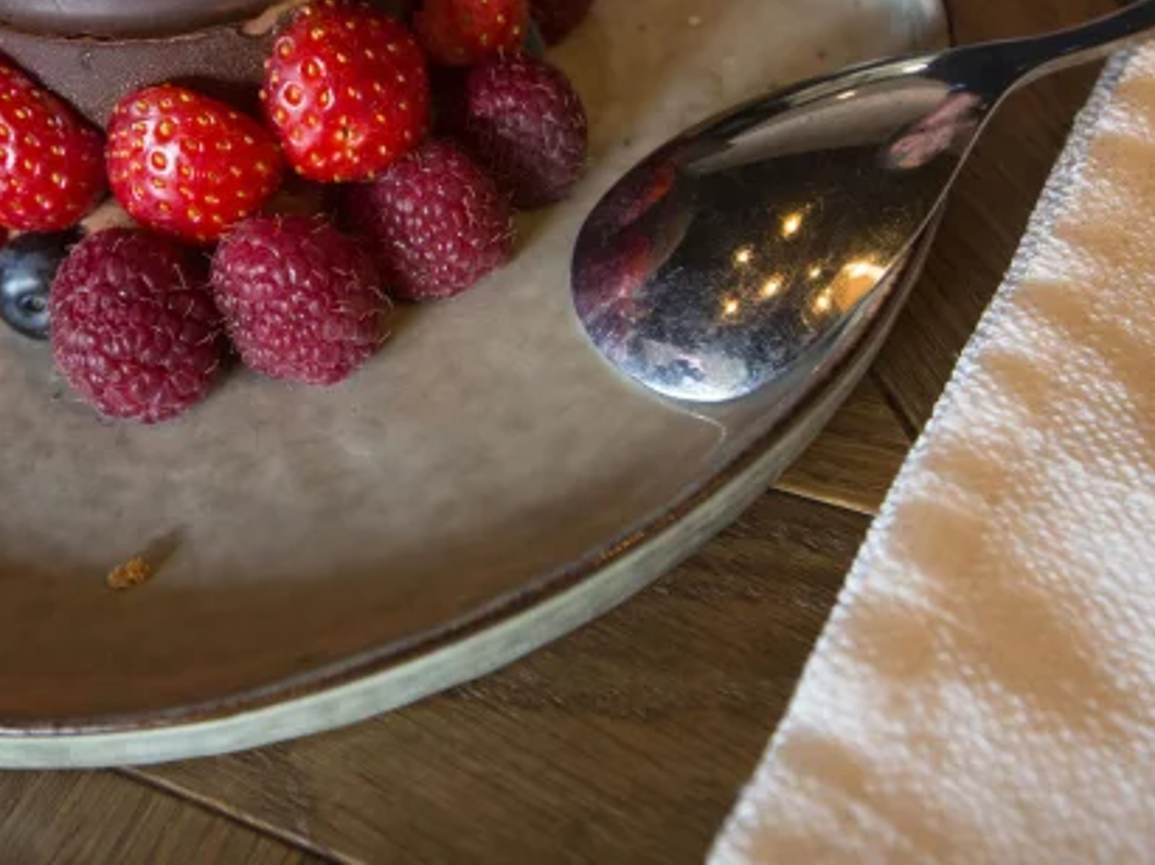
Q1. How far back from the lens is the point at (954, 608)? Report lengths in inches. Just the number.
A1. 9.3

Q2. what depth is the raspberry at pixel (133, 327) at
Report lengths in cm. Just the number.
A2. 28.1

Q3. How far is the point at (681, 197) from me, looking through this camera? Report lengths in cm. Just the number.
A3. 28.5

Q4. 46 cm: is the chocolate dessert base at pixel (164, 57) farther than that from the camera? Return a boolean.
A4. False

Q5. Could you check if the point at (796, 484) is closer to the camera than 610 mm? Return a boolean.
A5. True

